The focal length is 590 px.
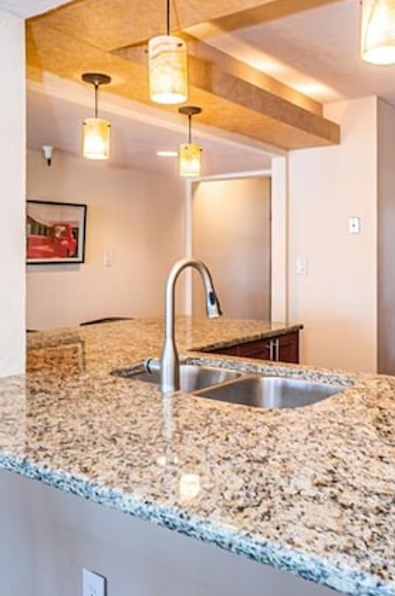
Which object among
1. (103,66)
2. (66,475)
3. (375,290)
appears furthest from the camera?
(375,290)

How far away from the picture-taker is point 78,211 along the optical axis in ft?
16.2

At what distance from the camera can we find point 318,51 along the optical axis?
302 cm

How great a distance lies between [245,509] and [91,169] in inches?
177

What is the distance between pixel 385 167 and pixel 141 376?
2583mm

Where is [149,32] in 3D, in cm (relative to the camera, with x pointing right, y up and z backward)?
(-17, 97, -214)

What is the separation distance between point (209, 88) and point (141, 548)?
6.89ft

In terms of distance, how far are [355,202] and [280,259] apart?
0.70 meters

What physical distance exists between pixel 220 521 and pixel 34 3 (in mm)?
1485

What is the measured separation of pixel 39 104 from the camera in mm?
3061

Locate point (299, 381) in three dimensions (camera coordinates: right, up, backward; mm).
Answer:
(341, -276, -1926)

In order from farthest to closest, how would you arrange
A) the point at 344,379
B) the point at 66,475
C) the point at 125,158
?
the point at 125,158, the point at 344,379, the point at 66,475

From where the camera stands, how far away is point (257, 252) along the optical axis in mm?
6030

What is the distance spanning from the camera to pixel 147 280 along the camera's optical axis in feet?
18.7

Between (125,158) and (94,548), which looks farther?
(125,158)

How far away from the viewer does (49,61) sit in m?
2.47

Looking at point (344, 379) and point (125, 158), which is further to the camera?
point (125, 158)

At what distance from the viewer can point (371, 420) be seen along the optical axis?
1.33 m

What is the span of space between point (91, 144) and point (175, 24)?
0.71 metres

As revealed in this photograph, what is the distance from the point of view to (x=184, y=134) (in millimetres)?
3628

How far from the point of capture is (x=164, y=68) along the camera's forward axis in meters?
1.71

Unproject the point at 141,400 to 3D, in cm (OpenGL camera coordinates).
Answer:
(-14, -27, -157)

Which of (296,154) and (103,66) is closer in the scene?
(103,66)
